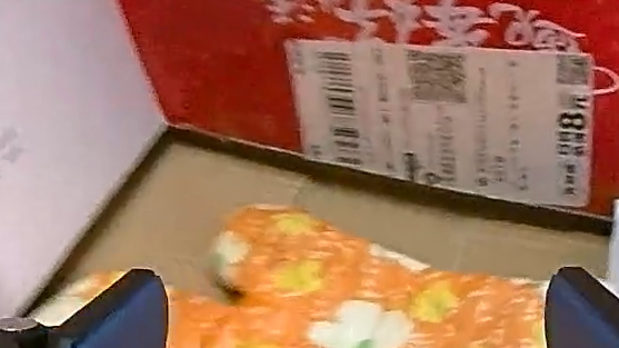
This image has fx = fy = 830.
For someone being photographed and looking back at this camera, is the package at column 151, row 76 on their left or right? Format: JSON
Answer:
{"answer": "right"}
To get the package out of the picture by the shortest sideways route, do I slide it left or right? Format: JSON
Answer:
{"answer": "left"}
